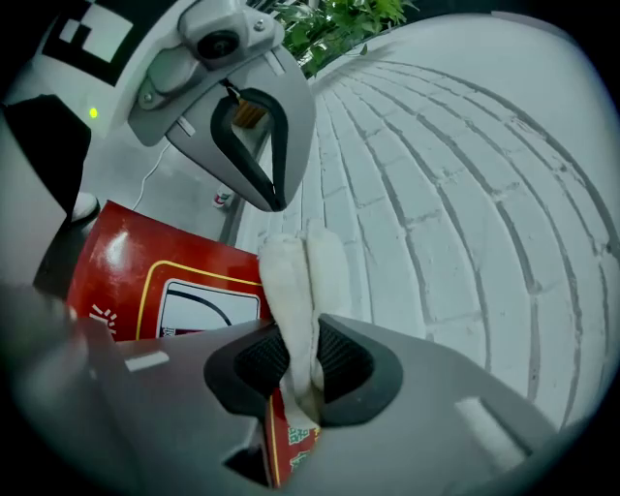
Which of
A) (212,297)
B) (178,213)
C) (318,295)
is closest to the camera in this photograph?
(212,297)

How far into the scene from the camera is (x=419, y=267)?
5.74 inches

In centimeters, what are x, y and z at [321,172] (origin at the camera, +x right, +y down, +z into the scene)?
(3.1, -17.3, 34.7)

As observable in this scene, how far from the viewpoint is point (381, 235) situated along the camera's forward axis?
0.635 ft

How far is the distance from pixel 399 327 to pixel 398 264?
75mm

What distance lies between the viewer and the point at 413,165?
0.189m

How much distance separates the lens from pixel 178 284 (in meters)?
0.064

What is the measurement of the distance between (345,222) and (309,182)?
0.181 m

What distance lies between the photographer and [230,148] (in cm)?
8.4

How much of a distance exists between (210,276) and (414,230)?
8.53 inches

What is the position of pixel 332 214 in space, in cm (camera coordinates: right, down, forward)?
(4.5, -5.1, 27.0)

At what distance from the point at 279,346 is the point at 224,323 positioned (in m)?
0.037

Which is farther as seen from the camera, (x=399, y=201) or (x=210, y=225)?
(x=210, y=225)

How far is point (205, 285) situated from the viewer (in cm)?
7.5

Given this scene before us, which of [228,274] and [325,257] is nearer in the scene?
[228,274]

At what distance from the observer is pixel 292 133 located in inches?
3.23

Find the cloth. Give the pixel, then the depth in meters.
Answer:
[300,281], 0.098 meters

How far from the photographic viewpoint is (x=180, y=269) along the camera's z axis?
2.66 inches
